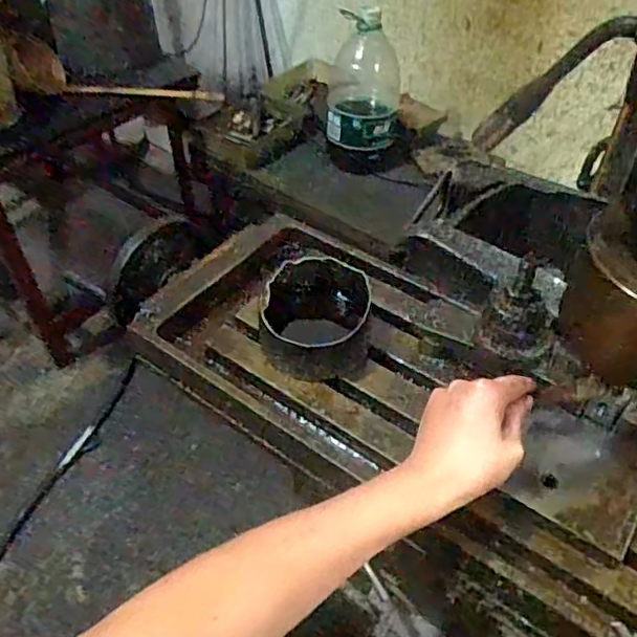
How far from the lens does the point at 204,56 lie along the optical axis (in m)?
2.112

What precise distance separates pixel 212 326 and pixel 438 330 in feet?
0.760

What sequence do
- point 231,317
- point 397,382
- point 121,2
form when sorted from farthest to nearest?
point 121,2
point 231,317
point 397,382

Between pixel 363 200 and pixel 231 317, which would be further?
pixel 363 200

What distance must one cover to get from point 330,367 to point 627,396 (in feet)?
0.828

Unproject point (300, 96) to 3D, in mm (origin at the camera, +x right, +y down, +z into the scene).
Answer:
(-54, -648, 1784)

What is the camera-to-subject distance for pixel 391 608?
58.9 cm

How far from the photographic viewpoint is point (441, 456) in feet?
1.305

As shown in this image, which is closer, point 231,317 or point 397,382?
point 397,382

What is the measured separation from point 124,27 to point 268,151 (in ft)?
1.581

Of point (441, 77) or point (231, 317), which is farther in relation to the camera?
point (441, 77)

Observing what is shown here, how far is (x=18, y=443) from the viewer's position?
2.246ft

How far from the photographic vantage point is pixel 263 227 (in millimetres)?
728

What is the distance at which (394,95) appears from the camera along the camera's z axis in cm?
153.4

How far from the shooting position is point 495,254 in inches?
25.75

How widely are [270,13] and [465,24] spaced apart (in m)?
0.717

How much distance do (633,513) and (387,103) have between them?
52.51 inches

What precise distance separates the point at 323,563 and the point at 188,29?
2088 mm

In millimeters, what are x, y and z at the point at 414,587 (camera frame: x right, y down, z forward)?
(92, 258, 585)

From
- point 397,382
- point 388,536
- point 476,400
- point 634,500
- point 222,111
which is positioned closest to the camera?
point 388,536

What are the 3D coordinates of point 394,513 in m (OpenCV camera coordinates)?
(0.046, 0.118, 0.370)

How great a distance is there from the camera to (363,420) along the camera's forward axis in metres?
0.535

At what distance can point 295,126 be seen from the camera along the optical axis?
174.7 centimetres
